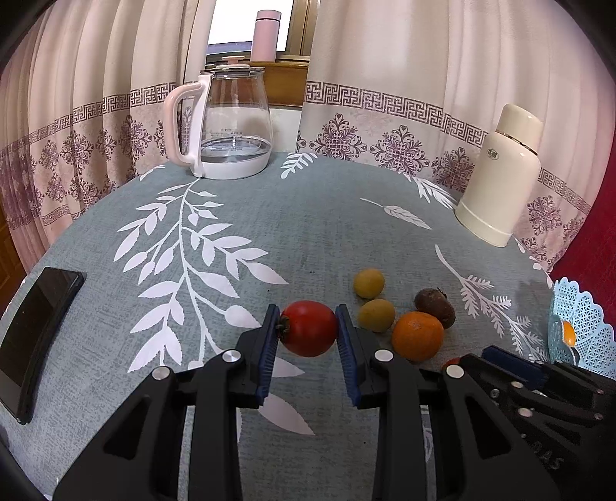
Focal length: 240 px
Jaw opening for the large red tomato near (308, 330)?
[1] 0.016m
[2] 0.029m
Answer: 2
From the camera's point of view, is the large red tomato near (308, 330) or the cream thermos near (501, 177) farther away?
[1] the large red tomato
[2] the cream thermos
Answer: 2
